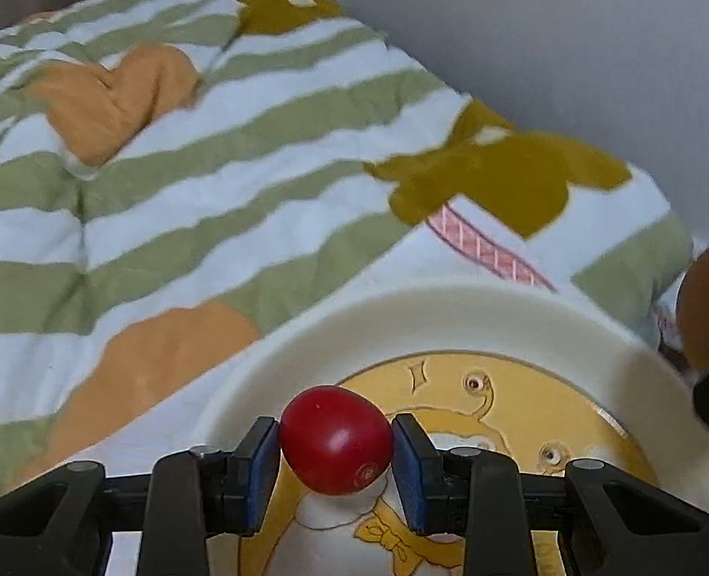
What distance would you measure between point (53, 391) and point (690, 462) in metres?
0.424

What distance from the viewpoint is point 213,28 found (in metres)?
0.740

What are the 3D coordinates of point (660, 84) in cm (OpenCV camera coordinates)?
(38.7, -25.9, 59.9)

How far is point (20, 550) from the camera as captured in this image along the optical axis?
2.43 inches

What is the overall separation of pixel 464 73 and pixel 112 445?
0.833 meters

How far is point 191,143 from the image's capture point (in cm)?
60.9

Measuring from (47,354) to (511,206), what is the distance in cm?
39.3

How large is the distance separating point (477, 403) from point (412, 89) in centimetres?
54.2

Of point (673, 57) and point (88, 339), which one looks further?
point (673, 57)

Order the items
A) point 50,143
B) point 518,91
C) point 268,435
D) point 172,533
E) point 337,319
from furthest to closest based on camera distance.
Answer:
point 518,91, point 50,143, point 337,319, point 268,435, point 172,533

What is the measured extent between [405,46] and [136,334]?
0.770 meters

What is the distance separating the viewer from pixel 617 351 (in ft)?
0.673

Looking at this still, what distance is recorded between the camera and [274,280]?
43.0cm

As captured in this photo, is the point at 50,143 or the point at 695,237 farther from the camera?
the point at 695,237

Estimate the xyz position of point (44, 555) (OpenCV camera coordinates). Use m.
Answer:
(-0.043, 0.037, 0.062)

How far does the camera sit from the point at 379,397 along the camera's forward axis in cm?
20.8

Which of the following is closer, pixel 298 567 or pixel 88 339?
pixel 298 567

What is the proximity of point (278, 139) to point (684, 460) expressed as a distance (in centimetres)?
53.2

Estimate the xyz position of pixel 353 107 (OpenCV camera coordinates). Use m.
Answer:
(0.000, -0.215, 0.645)

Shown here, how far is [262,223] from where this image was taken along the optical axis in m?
0.488

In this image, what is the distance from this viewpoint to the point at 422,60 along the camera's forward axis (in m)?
0.939

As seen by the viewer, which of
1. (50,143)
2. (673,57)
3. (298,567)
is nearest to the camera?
(298,567)

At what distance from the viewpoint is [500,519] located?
80 mm
